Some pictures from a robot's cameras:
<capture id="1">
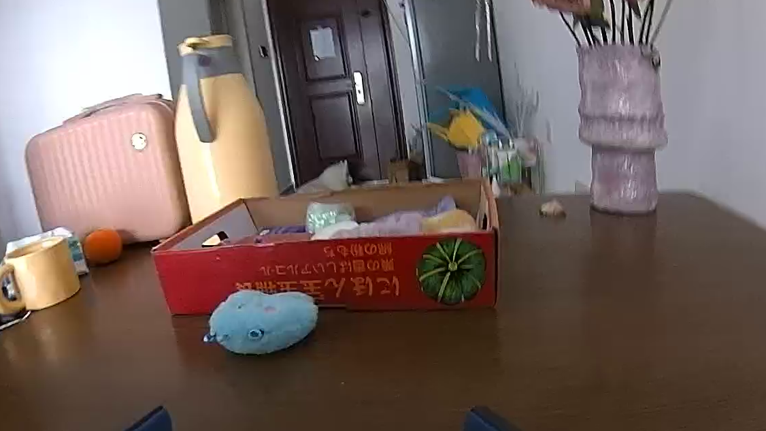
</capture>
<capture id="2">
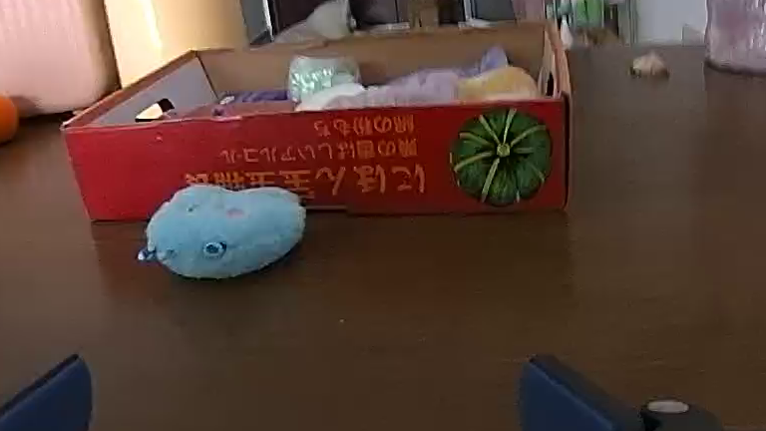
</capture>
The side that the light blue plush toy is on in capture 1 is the left.
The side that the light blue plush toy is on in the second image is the left.
